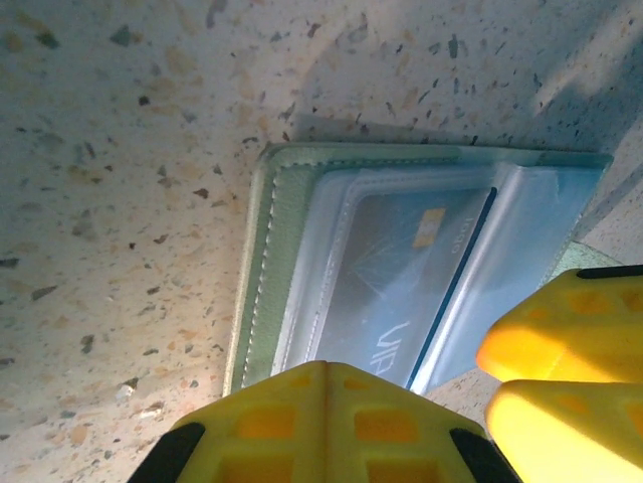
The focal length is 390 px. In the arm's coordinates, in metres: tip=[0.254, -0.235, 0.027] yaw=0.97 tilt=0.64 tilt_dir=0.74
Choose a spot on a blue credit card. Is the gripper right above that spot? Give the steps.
Blue credit card: pixel (402, 267)
Spot straight below the gripper: (306, 359)
Offset right in the image ≈ 0.030 m
Offset up in the image ≈ 0.017 m
Image right, in the arm's axes = (cos(yaw), sin(yaw)) = (cos(0.97), sin(0.97)) = (0.565, 0.825)
Image up, in the arm's axes = (-sin(yaw), cos(yaw)) = (-0.825, 0.565)
Move = offset right × image right + offset up × image up = 0.030 × (0.565, 0.825) + 0.017 × (-0.825, 0.565) = (0.003, 0.034) m
Goal = tip + move = (0.254, -0.235) + (0.003, 0.034) = (0.257, -0.201) m
Length of the move = √(0.003² + 0.034²) = 0.034 m
Lined up (within 0.02 m)? 0.034 ≥ 0.02, so no
